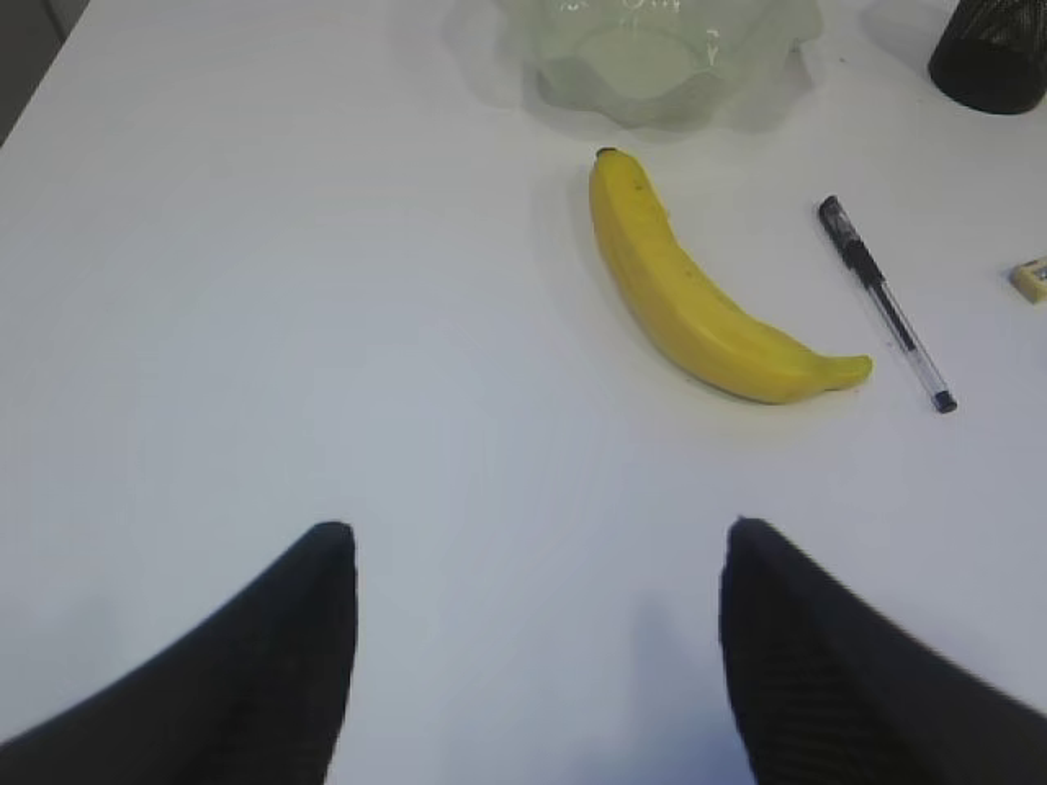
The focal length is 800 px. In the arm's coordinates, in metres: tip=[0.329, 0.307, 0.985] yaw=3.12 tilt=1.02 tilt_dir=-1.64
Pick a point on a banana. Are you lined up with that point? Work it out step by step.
Banana: pixel (740, 355)
Spot straight below the gripper: below the picture
Gap right in the picture ≈ 0.109 m
Gap up in the picture ≈ 0.184 m
Picture right, in the arm's axes = (cos(yaw), sin(yaw)) = (cos(3.12), sin(3.12)) = (-1.000, 0.022)
Picture up, in the arm's axes = (-sin(yaw), cos(yaw)) = (-0.022, -1.000)
Move = gap right · picture right + gap up · picture up = 0.109 · (-1.000, 0.022) + 0.184 · (-0.022, -1.000) = (-0.113, -0.182) m
Goal = tip + move = (0.329, 0.307) + (-0.113, -0.182) = (0.216, 0.125) m
Distance to move = √((-0.113)² + (-0.182)²) = 0.214 m
Lined up (within 0.02 m)? 0.214 ≥ 0.02, so no
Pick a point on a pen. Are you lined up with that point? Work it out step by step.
Pen: pixel (838, 224)
Spot straight below the gripper: below the picture
Gap right in the picture ≈ 0.192 m
Gap up in the picture ≈ 0.305 m
Picture right, in the arm's axes = (cos(yaw), sin(yaw)) = (cos(3.12), sin(3.12)) = (-1.000, 0.022)
Picture up, in the arm's axes = (-sin(yaw), cos(yaw)) = (-0.022, -1.000)
Move = gap right · picture right + gap up · picture up = 0.192 · (-1.000, 0.022) + 0.305 · (-0.022, -1.000) = (-0.199, -0.301) m
Goal = tip + move = (0.329, 0.307) + (-0.199, -0.301) = (0.130, 0.006) m
Distance to move = √((-0.199)² + (-0.301)²) = 0.361 m
Lined up (within 0.02 m)? 0.361 ≥ 0.02, so no
